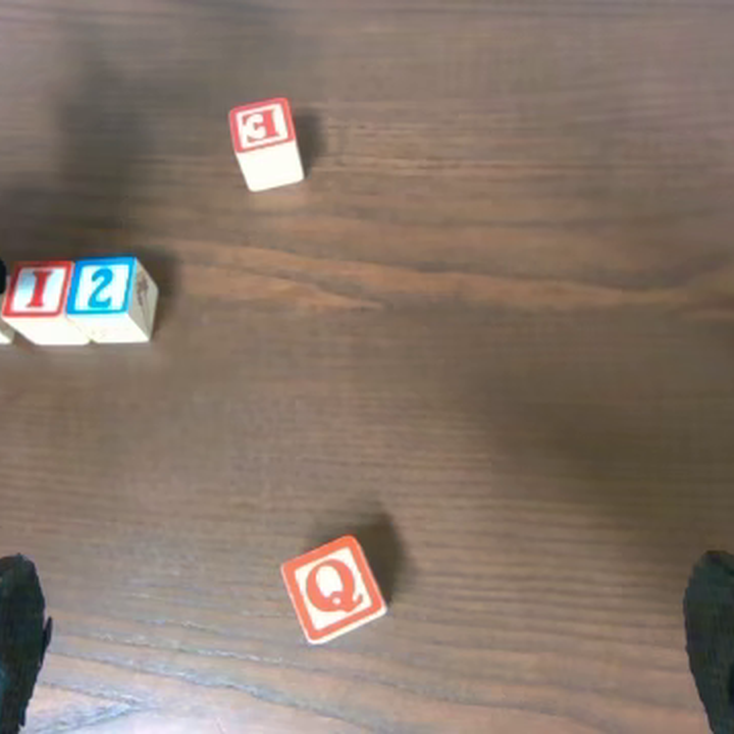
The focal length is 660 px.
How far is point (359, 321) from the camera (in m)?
0.31
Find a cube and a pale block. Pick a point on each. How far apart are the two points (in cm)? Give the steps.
Cube: at (113, 288), depth: about 29.8 cm
Pale block: at (41, 278), depth: about 30.4 cm
Offset in the image plane: about 3.6 cm
Depth offset = 30.4 - 29.8 = 0.6 cm
Total distance = sqrt(offset in the image plane^2 + depth offset^2) = sqrt(3.6^2 + 0.6^2) = 3.6 cm
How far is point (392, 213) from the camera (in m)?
0.34
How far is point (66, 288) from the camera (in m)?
0.30
